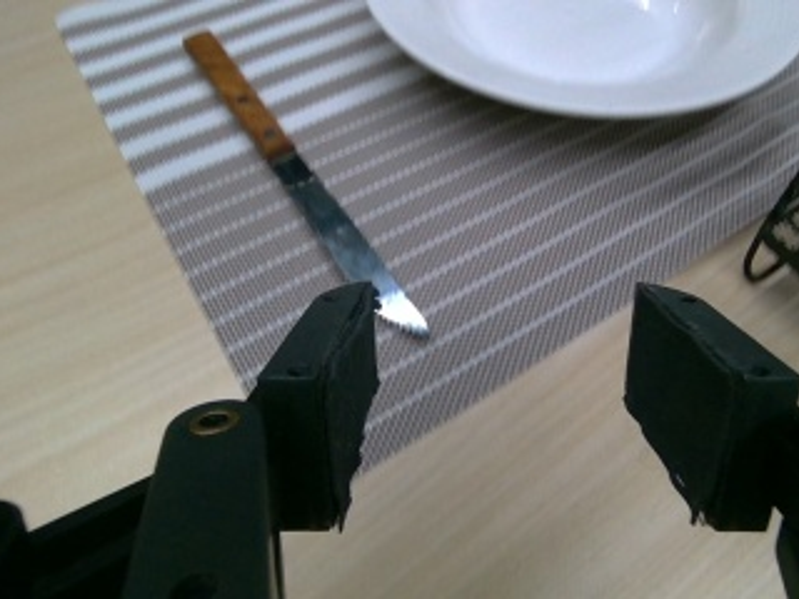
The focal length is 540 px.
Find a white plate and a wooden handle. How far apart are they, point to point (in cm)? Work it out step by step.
White plate: at (615, 58), depth ~ 26.4 cm
Wooden handle: at (203, 48), depth ~ 26.3 cm
Gap in the image plane ~ 20.1 cm
Depth gap = 26.4 - 26.3 = 0.1 cm
Distance = sqrt(gap in the image plane**2 + depth gap**2) = sqrt(20.1**2 + 0.1**2) = 20.1 cm
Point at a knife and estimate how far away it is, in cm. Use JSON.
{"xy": [358, 260], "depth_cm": 20.5}
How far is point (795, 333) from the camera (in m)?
0.197
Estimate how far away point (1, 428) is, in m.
0.175
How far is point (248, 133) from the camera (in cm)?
23.9
